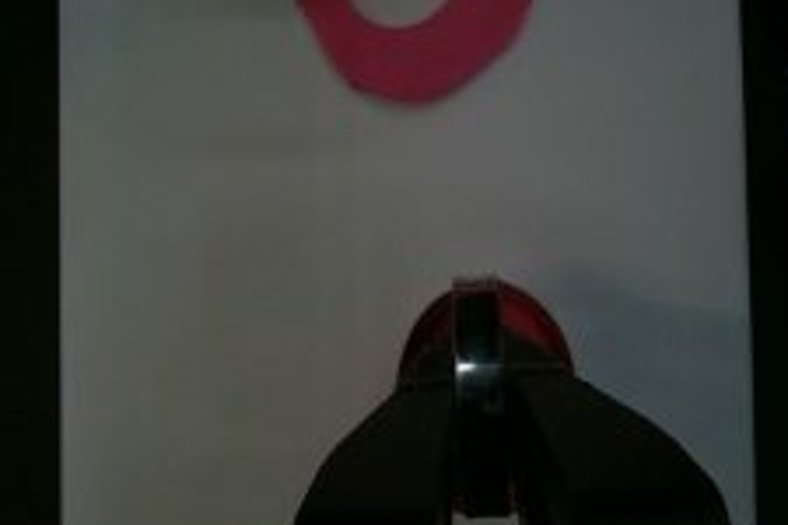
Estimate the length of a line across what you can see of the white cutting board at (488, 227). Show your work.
True span ≈ 25.0 cm
Edges: (65, 231), (744, 225)
Span in pixels = sqrt((744 - 65)^2 + (231 - 225)^2) = 679 px
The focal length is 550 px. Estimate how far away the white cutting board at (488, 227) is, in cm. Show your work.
Distance = focal length * true span / span in pixels = 550 * 25.0 / 679 = 20.3 cm
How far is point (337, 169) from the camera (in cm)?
20.1
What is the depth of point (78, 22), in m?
0.205
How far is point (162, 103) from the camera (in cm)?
20.3
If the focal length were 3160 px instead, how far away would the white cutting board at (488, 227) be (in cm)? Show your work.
Distance = focal length * true span / span in pixels = 3160 * 25.0 / 679 = 116.3 cm
